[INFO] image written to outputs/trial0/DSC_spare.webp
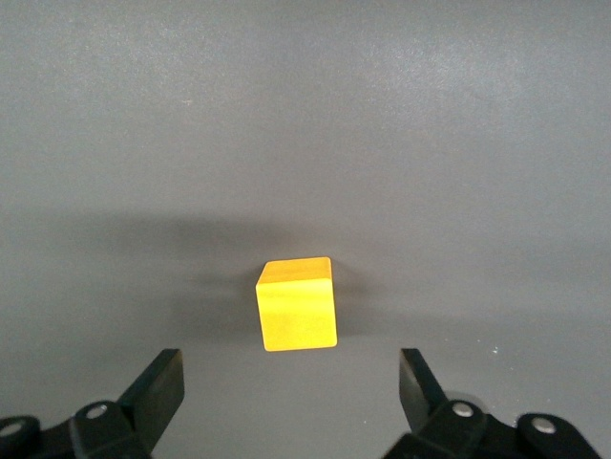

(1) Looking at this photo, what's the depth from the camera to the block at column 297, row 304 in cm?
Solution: Around 24.1 cm
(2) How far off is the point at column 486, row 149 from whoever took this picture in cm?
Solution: Around 26.6 cm
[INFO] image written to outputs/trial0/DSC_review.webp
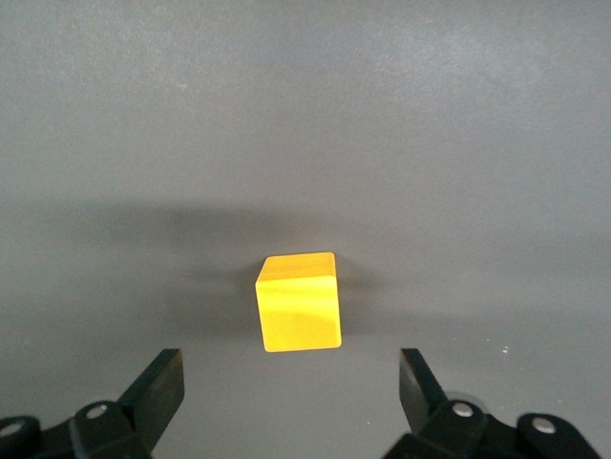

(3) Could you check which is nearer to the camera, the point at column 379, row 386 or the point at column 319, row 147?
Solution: The point at column 319, row 147
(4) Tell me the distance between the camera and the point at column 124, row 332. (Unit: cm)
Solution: Around 29.3 cm
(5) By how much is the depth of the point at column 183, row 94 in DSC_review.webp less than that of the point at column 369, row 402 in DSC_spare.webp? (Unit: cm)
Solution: 6.8 cm
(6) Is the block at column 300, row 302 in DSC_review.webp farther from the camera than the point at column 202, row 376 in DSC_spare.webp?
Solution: No
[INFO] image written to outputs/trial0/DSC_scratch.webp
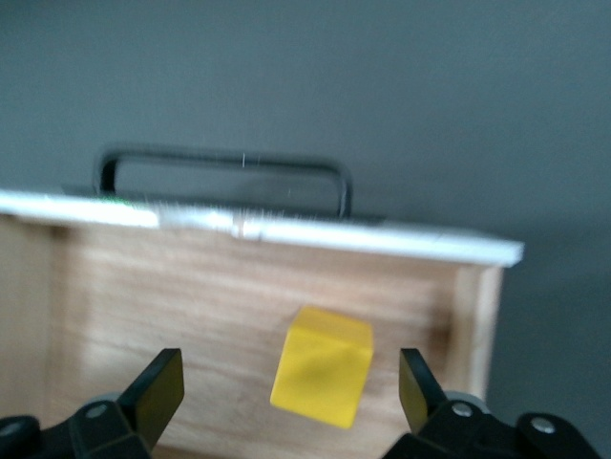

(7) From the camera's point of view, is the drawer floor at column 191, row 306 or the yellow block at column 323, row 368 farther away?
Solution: The drawer floor
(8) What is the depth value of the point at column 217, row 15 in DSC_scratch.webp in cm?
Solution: Around 34.6 cm
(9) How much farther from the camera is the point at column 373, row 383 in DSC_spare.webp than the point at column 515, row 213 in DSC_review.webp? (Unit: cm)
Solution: 4.9 cm
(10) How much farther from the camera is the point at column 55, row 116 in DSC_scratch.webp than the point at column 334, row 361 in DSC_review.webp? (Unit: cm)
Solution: 9.0 cm
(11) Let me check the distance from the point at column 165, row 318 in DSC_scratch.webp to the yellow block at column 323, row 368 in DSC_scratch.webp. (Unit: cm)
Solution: Around 13.0 cm
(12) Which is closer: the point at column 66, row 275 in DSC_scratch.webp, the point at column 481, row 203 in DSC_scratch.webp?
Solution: The point at column 66, row 275 in DSC_scratch.webp
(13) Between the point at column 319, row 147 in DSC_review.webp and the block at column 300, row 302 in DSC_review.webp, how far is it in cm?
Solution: Around 10.5 cm
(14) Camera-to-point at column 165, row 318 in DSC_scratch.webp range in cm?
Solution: Around 26.7 cm
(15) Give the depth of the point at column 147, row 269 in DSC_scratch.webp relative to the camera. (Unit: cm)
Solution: Around 26.6 cm
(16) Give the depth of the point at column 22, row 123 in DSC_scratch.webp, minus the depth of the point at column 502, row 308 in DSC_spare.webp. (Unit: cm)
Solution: 9.9 cm
